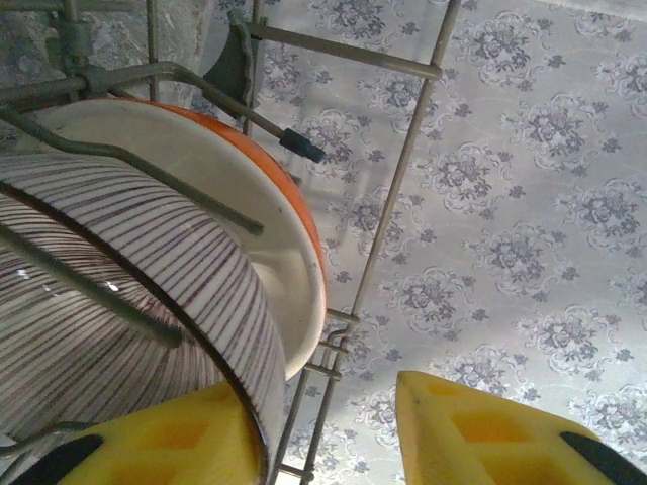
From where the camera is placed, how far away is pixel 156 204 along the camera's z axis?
0.077 m

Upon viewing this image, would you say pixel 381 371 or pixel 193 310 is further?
pixel 381 371

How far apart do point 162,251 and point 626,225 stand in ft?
1.310

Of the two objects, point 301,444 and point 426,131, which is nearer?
point 426,131

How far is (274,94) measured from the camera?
36.6cm

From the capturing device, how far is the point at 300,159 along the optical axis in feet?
1.209

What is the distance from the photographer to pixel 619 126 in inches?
13.23

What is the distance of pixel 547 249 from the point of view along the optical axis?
35.0 cm

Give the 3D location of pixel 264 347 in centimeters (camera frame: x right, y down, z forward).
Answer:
(-1.2, 2.1, 7.8)

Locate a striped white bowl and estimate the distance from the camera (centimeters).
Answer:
(194,251), 7.5 centimeters

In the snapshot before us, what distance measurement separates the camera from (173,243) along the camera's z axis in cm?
7.2

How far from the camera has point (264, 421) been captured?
0.251 feet

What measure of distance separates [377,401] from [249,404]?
1.087 ft

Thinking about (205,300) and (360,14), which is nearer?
(205,300)

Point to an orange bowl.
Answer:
(265, 207)

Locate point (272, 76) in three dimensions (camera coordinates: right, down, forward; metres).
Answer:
(-0.049, -0.155, 0.365)

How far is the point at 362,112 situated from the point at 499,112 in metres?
0.121

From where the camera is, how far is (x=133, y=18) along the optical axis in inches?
8.31

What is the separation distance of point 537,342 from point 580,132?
7.43 inches
